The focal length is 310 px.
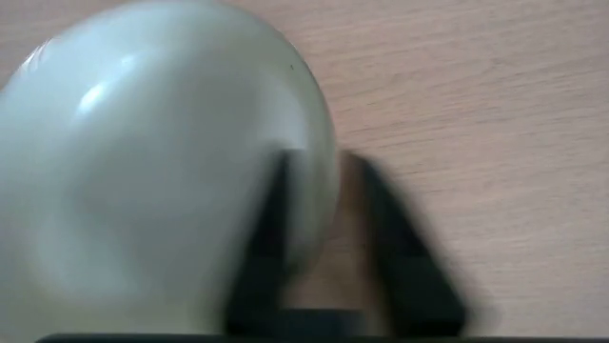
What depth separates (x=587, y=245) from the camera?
13.1 cm

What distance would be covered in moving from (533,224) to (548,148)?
39 millimetres

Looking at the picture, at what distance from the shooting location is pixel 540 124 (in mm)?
150

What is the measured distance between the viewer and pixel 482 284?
13.3cm

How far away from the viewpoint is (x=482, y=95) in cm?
15.2

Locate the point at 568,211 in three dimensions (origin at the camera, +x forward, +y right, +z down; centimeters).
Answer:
(13.5, 11.4, 1.7)

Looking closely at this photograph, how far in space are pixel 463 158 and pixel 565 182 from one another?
0.043 m

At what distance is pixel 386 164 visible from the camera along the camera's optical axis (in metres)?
0.157

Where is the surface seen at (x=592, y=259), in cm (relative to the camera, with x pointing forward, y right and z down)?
(12.9, 11.8, 3.6)

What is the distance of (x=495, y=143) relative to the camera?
0.494 ft

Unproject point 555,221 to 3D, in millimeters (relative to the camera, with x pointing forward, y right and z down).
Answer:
(135, 108, 22)

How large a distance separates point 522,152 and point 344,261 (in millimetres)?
98

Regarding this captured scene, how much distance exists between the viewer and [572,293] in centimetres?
12.7

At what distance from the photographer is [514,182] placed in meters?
0.144

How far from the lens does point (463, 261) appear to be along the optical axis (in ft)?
0.444

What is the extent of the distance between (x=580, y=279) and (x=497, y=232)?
3.5 cm

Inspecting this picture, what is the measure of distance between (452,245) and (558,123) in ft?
0.260

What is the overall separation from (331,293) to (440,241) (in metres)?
0.054
